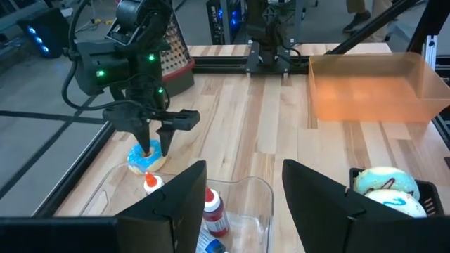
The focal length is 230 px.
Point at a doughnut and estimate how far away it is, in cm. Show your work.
Position in the image: (149, 164)
Opposite edges: (127, 163), (162, 152)
Size in pixels = √((162 - 127)² + (163 - 152)²) = 37 px
Real size ≈ 7.3 cm
Depth = focal length · real size / size in pixels = 230 · 7.3 / 37 = 45.4 cm
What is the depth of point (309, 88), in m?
0.619
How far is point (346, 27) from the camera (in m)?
2.555
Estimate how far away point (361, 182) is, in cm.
34.5
